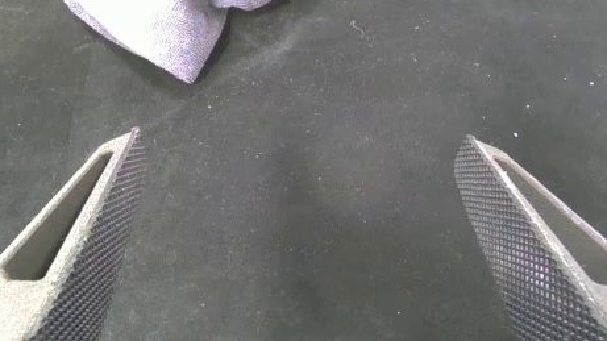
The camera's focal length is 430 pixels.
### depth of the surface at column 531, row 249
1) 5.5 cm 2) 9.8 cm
2

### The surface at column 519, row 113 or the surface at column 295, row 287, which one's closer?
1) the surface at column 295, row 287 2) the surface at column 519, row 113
1

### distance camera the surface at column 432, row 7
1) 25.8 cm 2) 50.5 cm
1

